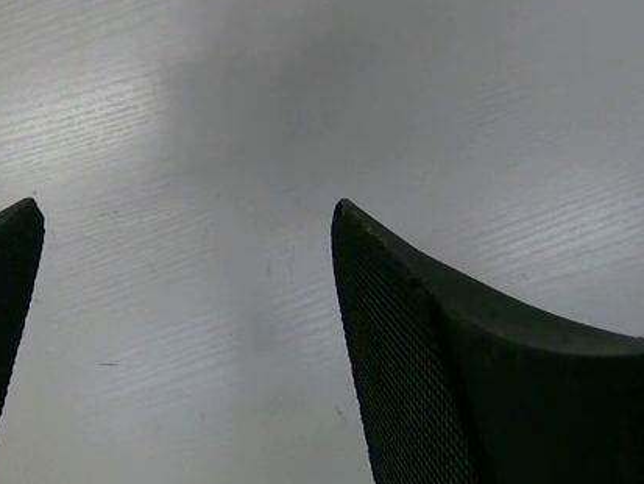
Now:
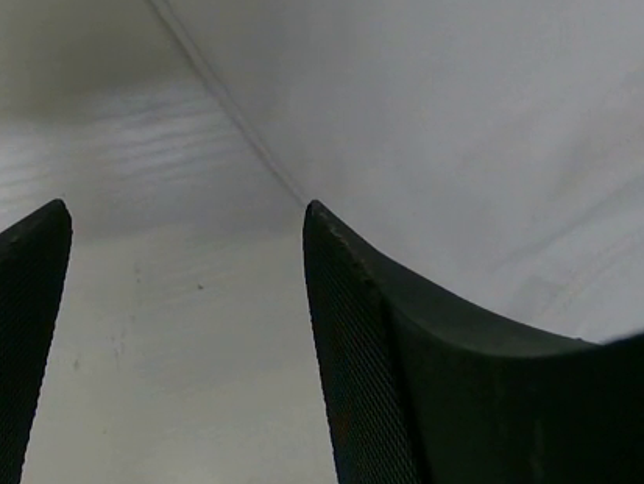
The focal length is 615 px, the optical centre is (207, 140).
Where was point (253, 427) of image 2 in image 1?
hidden
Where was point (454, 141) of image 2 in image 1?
[464, 119]
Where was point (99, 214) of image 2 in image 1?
[273, 172]
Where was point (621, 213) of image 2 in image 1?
[602, 162]
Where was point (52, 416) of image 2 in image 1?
[254, 313]
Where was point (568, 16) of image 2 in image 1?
[509, 42]
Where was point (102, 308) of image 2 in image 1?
[278, 233]
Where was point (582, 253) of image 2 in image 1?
[586, 193]
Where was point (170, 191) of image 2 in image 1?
[308, 157]
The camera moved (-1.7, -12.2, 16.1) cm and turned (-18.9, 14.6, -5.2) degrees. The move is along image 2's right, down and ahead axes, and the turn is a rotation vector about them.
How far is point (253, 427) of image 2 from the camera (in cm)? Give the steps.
Same point in image 1: hidden, so can't triangulate
Depth by eye ≈ 24.3 cm
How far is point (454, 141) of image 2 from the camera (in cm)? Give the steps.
Same point in image 1: (464, 119)
Lens distortion: small
Without the rotation = (464, 119) rotated by (18.9, -14.6, 5.2) degrees = (313, -69)
Parallax in y = -69 - 141 = -210 px
Pixels from centre = -69 - 140 = -209 px
Depth = (focal length * move down - pixels from centre * move ahead) / parallax = (615 * (-12.2) - (-209) * 16.1) / (-210) = (-7503 - (-3364.9)) / (-210) = -4138.1 / (-210) = 19.7 cm
